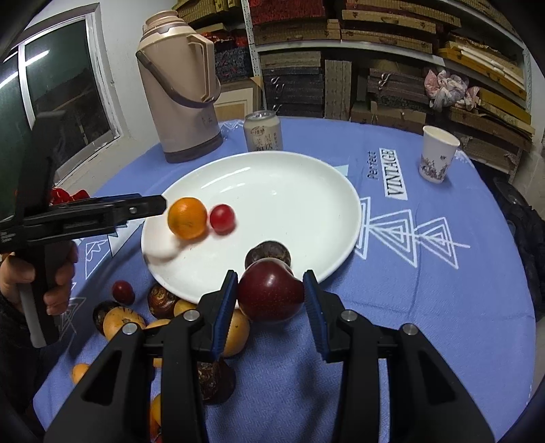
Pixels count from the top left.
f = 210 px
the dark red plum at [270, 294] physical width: 36 millimeters
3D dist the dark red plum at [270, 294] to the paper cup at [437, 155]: 336 millimeters
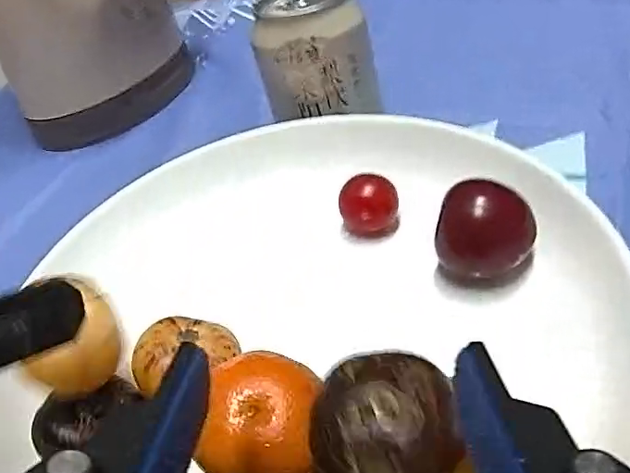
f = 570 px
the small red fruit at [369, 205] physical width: 26 millimeters
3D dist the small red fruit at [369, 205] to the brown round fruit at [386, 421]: 124 millimeters
